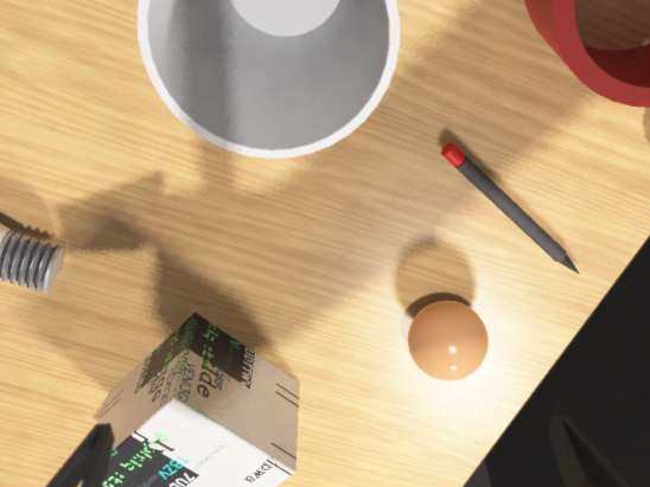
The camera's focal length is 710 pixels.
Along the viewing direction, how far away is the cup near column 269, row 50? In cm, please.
roughly 29.8 cm
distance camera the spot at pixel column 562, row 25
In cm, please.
roughly 26.4 cm
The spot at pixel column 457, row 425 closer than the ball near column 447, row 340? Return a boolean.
false
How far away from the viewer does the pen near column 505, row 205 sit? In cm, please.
roughly 35.1 cm
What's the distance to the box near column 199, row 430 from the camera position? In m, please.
roughly 0.351 m
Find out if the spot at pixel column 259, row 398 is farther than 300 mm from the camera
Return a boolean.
true
